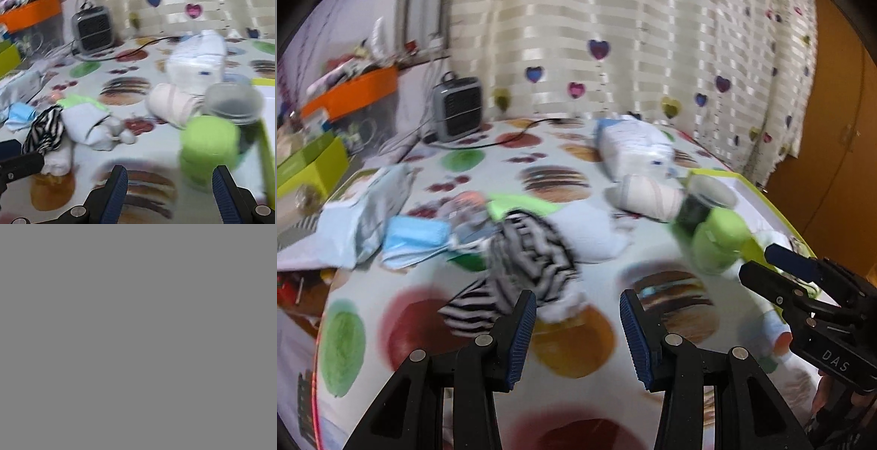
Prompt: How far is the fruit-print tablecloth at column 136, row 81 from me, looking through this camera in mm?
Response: 393 mm

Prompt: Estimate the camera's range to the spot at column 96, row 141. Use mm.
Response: 229 mm

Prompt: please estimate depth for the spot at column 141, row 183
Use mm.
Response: 210 mm

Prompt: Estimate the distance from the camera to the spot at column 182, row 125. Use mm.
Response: 245 mm

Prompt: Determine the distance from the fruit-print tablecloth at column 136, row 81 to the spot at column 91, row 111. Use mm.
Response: 165 mm

